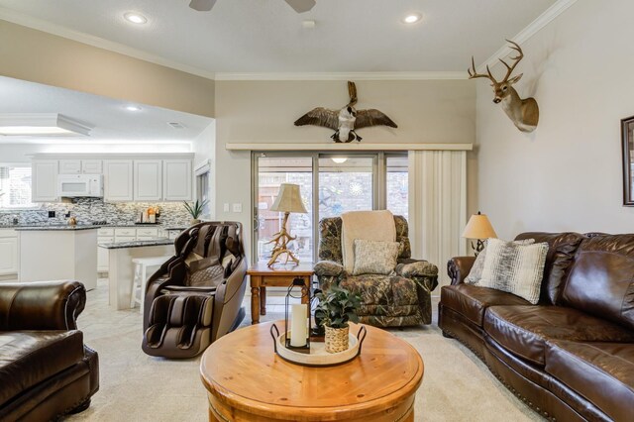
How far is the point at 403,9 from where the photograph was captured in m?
2.98

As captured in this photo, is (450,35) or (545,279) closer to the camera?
(545,279)

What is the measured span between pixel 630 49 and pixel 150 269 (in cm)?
483

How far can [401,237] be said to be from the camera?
12.4ft

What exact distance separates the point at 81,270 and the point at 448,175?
5143mm

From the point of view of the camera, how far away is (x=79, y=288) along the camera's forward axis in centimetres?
204

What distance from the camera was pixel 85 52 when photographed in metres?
3.48

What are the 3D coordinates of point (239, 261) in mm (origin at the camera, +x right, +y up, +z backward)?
(-750, -482, -3203)

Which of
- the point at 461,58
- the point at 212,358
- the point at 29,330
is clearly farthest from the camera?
the point at 461,58

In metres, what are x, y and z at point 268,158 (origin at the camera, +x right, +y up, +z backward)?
(-0.65, 0.71, -4.52)

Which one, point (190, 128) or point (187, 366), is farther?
point (190, 128)

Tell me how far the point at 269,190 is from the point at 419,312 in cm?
246

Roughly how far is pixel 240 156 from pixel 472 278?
123 inches

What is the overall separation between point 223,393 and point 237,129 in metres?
3.71

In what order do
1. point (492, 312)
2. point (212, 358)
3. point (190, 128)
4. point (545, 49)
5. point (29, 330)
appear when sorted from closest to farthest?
point (212, 358) → point (29, 330) → point (492, 312) → point (545, 49) → point (190, 128)

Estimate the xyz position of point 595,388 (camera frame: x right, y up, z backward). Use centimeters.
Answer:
(117, -75, -140)

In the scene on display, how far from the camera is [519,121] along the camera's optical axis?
3309 millimetres

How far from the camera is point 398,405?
49.3 inches

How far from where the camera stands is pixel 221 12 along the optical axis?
3.00 meters

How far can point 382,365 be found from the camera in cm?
148

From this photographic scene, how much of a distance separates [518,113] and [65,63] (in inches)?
180

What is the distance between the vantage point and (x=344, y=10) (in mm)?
2996

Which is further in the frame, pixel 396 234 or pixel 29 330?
pixel 396 234
